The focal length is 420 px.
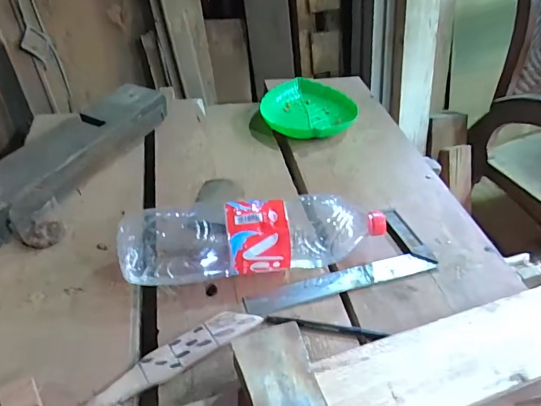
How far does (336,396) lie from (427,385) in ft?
0.29

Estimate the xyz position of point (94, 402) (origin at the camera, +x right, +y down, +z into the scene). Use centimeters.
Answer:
(-13.9, 15.7, 33.1)

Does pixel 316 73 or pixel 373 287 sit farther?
pixel 316 73

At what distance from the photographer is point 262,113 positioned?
768 millimetres

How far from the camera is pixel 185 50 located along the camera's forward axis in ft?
2.93

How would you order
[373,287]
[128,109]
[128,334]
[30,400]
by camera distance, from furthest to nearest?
[128,109]
[373,287]
[128,334]
[30,400]

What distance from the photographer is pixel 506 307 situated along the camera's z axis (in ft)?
1.53

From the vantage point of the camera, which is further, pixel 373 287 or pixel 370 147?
pixel 370 147

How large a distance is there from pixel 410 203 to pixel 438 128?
68.4cm

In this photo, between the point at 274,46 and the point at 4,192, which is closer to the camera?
the point at 4,192

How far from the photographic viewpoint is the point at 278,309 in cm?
48.2

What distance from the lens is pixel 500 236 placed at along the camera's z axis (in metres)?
1.56

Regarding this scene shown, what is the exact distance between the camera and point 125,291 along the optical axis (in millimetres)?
496

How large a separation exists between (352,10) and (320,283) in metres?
0.79

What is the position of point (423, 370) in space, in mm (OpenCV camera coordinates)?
(149, 162, 406)

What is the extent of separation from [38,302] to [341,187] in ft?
1.44

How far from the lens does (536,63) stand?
121.5 centimetres

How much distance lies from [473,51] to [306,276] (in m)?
1.21

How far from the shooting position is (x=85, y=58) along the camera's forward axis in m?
0.85

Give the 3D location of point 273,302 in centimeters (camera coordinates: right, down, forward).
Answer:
(0.3, 11.6, 49.0)

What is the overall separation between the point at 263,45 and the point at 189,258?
71.6 centimetres

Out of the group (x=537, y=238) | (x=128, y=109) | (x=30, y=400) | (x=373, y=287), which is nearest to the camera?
(x=30, y=400)

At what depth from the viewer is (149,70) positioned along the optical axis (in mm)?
903
